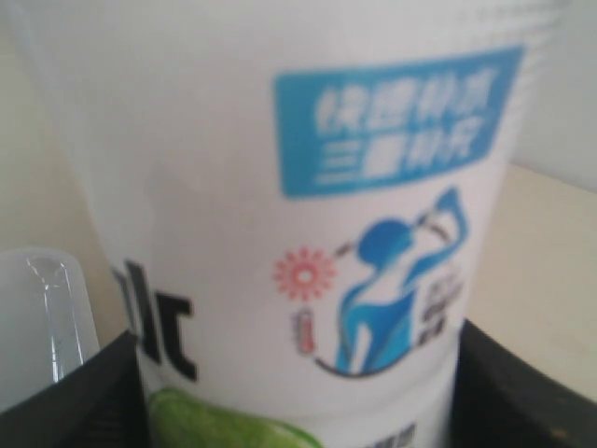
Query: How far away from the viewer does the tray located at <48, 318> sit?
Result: 7.6 inches.
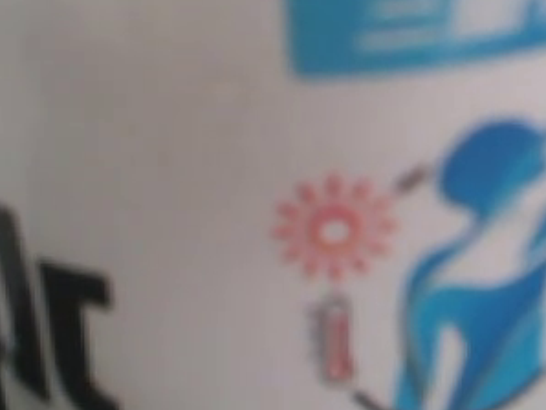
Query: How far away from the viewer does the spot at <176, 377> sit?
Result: 2.5 inches.
